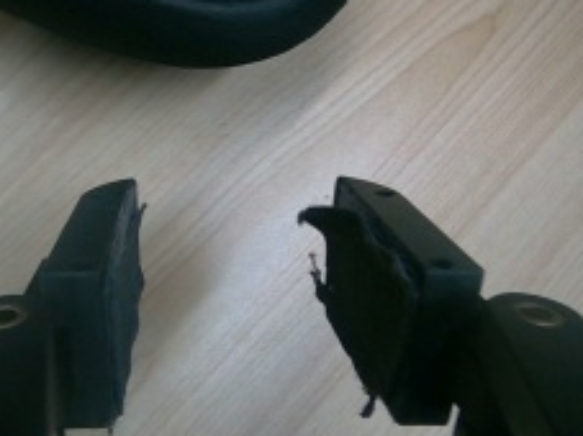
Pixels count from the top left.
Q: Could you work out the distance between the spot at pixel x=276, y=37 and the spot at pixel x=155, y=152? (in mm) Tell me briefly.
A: ~42mm
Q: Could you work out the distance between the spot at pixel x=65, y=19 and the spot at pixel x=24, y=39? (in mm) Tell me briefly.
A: ~31mm
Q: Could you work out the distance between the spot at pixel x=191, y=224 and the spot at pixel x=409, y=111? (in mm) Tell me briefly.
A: ~72mm
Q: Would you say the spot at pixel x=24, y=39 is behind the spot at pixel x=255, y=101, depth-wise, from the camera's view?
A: Nope.
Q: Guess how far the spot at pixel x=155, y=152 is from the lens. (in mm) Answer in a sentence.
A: The depth is 139mm.
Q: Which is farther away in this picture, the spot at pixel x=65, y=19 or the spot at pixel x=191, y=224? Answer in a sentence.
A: The spot at pixel x=191, y=224 is the farther one.
